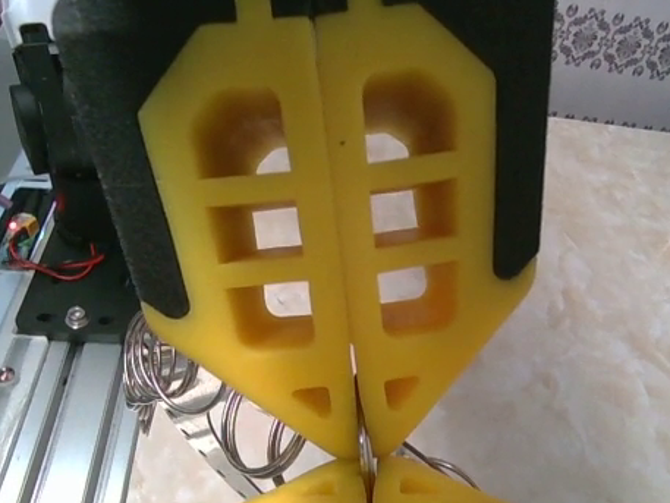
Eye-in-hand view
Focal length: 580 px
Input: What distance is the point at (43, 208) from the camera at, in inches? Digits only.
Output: 17.0
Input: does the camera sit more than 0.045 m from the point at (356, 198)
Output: Yes.
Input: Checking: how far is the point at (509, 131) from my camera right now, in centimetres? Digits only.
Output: 6.6
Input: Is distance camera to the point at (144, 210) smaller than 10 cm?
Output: Yes.
